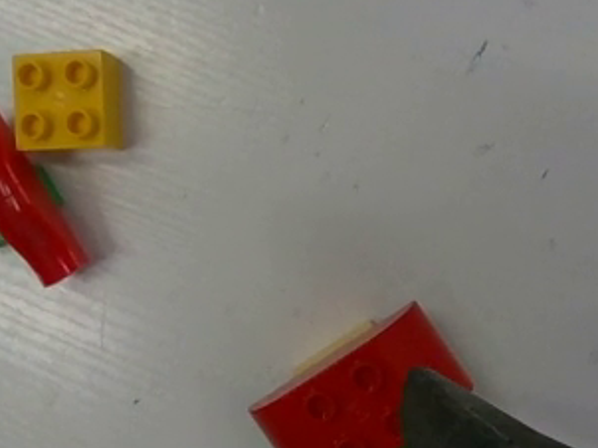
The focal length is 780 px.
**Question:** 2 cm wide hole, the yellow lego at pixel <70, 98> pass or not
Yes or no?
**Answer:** no

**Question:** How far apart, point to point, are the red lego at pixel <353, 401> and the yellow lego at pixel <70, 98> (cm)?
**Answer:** 13.1 cm

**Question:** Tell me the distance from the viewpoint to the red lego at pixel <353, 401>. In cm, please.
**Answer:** 22.7 cm

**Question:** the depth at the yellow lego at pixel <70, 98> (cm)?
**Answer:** 25.3 cm

